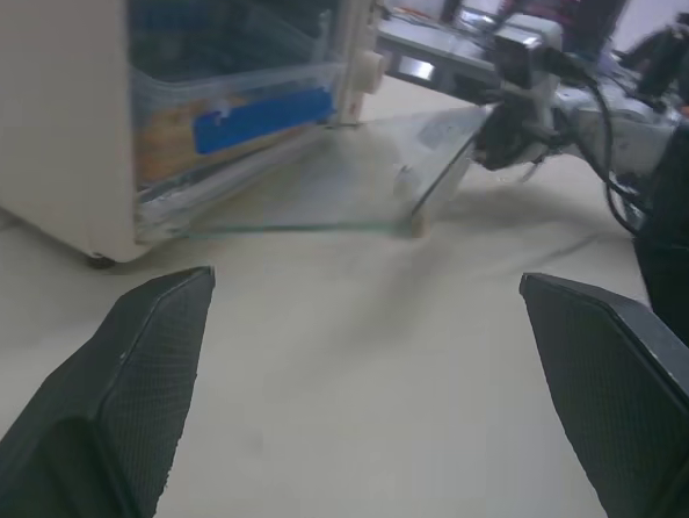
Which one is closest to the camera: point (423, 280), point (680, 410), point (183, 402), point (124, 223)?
point (680, 410)

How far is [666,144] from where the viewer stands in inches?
15.10

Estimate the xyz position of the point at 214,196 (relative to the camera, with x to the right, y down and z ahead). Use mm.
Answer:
(-73, -35, 257)

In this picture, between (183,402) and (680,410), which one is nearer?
(680,410)

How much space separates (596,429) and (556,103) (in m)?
0.364

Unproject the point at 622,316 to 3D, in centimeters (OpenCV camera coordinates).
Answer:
(4.3, 0.9, 7.2)

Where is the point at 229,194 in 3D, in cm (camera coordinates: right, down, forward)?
(-6.9, -3.8, 27.2)

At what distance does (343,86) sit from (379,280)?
183mm

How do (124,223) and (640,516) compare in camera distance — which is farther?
(124,223)

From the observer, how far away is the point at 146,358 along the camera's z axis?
0.067 metres

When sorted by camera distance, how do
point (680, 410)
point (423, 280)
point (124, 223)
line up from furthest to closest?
point (423, 280), point (124, 223), point (680, 410)

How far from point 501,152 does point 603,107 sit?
0.274 feet

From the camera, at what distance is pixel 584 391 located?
0.076m

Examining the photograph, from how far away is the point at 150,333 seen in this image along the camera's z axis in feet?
0.224

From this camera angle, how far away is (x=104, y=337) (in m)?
0.066

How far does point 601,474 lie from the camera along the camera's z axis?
72mm

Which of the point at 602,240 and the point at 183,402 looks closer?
the point at 183,402

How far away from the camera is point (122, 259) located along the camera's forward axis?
22.3 cm

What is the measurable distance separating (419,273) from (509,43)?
18.6cm

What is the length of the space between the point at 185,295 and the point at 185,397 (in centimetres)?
1.9

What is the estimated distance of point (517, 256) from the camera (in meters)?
0.350

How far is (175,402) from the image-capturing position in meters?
0.078
